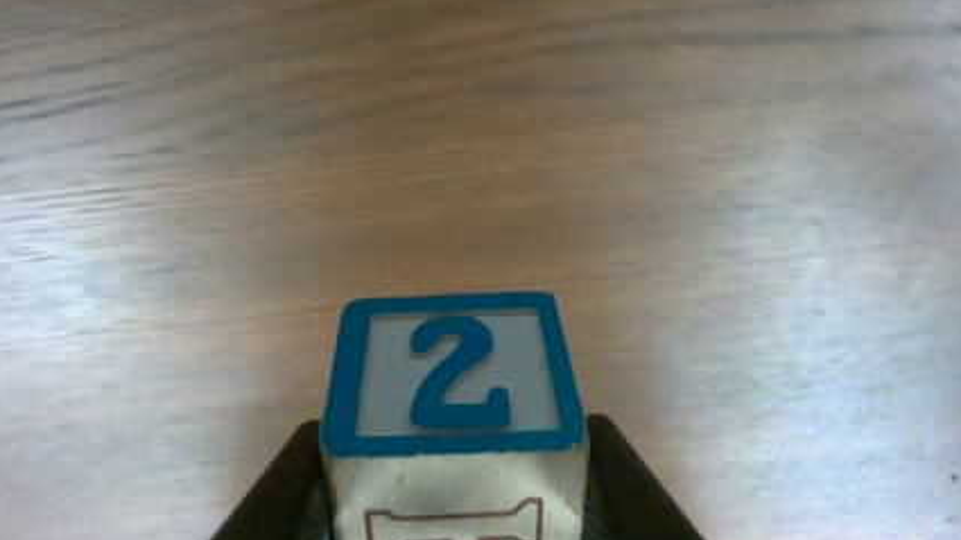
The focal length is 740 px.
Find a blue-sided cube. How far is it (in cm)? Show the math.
Position in the image: (451, 382)
Opposite edges: (333, 377), (571, 370)
Size in pixels = sqrt((571 - 333)^2 + (377 - 370)^2) = 238 px
Physical size: about 2.9 cm
Distance from the camera = focal length * physical size / size in pixels = 740 * 2.9 / 238 = 9.0 cm
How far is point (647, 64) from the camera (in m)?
0.18
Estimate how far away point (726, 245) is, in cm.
21.3
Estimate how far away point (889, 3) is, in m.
0.17
